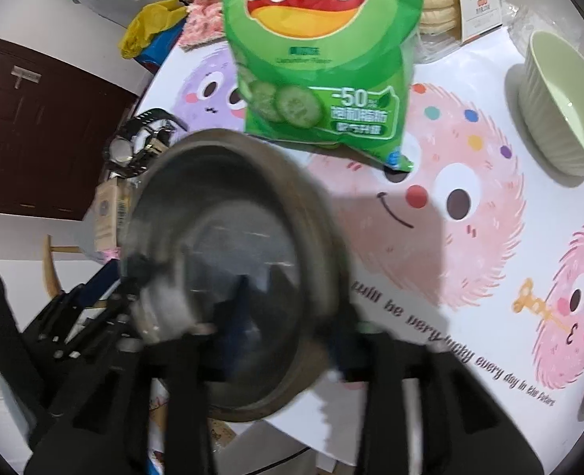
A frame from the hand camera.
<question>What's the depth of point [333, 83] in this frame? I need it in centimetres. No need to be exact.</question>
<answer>Looks like 10 cm.</answer>
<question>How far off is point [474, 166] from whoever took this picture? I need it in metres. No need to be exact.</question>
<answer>Estimated at 0.13 m.</answer>
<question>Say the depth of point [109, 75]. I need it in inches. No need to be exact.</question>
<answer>Roughly 42 in.</answer>
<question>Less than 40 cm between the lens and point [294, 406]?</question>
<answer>yes</answer>
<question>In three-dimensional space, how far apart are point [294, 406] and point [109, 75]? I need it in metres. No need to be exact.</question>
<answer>Roughly 2.03 m.</answer>
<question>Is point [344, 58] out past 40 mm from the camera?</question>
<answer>yes</answer>
